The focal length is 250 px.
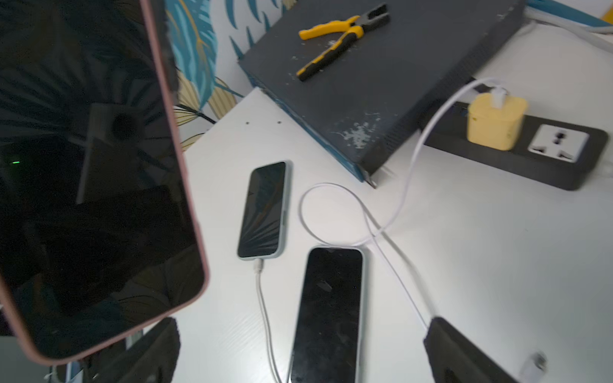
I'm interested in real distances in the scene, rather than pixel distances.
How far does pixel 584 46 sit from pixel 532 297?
0.303 metres

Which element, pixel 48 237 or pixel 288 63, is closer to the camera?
pixel 48 237

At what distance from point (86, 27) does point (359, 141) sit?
0.280 meters

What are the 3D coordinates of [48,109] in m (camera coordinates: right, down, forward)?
(-0.097, -0.029, 0.093)

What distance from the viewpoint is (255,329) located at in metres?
0.315

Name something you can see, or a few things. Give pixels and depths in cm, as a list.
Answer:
- white lead [263,302]: 32.7 cm
- grey box [415,80]: 32.8 cm
- black power strip [557,165]: 23.9 cm
- yellow charger [495,120]: 24.2 cm

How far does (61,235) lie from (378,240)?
0.913 ft

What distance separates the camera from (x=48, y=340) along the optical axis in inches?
4.12

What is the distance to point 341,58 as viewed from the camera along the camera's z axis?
0.420 meters

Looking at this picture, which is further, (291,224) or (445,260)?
(291,224)

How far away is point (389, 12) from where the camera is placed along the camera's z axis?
416 mm

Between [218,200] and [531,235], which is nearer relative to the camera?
[531,235]

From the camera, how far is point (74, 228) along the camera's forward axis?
0.103 m

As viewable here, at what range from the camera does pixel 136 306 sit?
120 millimetres

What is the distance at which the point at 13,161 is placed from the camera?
0.091m

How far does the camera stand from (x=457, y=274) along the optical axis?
0.257 metres

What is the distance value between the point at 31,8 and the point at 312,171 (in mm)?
332

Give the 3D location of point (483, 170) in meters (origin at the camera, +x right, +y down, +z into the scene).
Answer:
(0.201, -0.023, 0.293)
